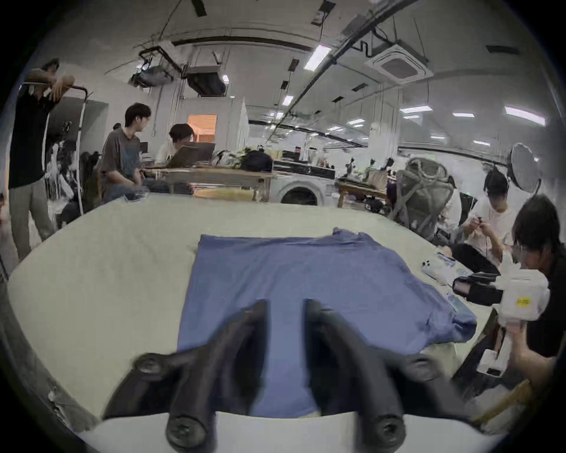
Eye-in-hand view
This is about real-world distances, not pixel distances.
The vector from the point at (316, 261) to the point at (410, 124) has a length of 926.2 centimetres.
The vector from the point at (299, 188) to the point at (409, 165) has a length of 95.7 centimetres.
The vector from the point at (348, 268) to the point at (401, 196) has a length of 109.5 centimetres.
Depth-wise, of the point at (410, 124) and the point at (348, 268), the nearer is the point at (348, 268).
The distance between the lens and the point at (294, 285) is 36.0 centimetres.
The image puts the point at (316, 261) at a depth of 46.9 centimetres.
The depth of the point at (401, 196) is 113.3 centimetres.
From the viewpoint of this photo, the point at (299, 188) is 144.8 centimetres away.
